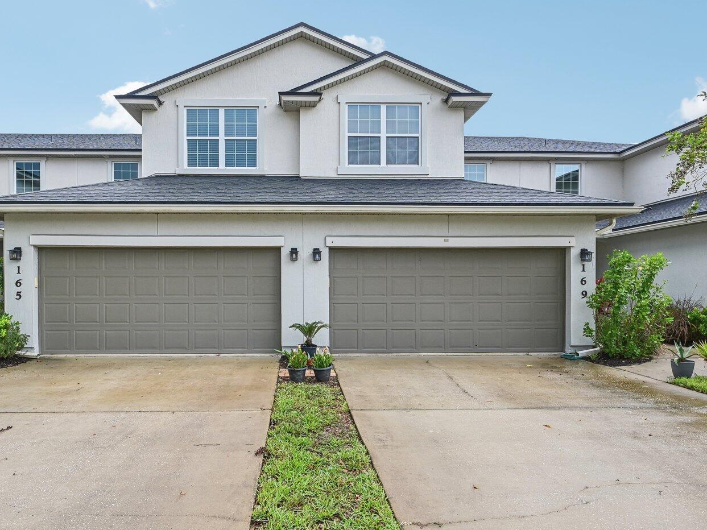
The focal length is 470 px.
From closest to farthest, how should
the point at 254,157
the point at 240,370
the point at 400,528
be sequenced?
the point at 400,528
the point at 240,370
the point at 254,157

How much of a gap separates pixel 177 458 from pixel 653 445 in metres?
4.44

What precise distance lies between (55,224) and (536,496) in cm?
936

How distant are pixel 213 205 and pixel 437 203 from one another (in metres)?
4.33

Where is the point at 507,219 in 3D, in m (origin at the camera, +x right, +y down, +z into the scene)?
(3.02, -0.88, 9.99)

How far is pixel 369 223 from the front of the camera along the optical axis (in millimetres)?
9625

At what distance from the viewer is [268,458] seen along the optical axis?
400 cm

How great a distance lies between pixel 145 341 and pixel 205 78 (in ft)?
22.3

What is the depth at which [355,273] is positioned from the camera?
31.7 feet

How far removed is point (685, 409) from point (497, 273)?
441 cm

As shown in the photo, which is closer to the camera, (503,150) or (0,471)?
(0,471)

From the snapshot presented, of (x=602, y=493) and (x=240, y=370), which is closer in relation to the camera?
(x=602, y=493)

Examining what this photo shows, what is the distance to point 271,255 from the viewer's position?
950cm

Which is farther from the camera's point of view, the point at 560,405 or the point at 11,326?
the point at 11,326

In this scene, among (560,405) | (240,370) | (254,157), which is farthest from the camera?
(254,157)

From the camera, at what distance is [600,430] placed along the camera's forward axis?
5.12 metres

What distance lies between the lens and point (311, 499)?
3.25 meters

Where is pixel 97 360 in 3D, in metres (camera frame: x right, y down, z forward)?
(-4.97, 1.85, 8.56)

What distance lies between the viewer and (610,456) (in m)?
4.36

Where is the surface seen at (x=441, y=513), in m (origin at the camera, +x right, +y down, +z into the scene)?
(0.58, 1.68, 3.17)

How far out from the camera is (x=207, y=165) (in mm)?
11629

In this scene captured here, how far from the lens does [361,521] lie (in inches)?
117

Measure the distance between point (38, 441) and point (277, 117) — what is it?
9.42 metres
